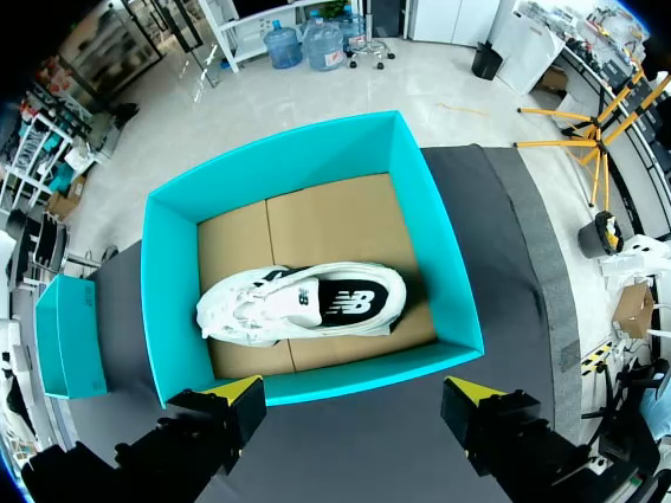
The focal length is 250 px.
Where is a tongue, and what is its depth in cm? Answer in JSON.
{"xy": [295, 303], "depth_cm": 26.3}
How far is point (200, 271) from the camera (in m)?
0.369
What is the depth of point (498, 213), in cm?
37.0
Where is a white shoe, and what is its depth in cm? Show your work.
Location: (258, 307)
Edges: (297, 268), (304, 338)
Size in the image = sqrt((304 - 297)**2 + (338 - 268)**2) = 70 px
True size ~ 7.7 cm
Distance = focal length * true size / size in the image = 250 * 7.7 / 70 = 27.5 cm
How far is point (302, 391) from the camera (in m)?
0.224
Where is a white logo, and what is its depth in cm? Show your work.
Location: (355, 303)
Edges: (333, 302), (371, 302)
Size in the image = 371 - 333 = 38 px
True size ~ 4.7 cm
Distance = focal length * true size / size in the image = 250 * 4.7 / 38 = 30.9 cm
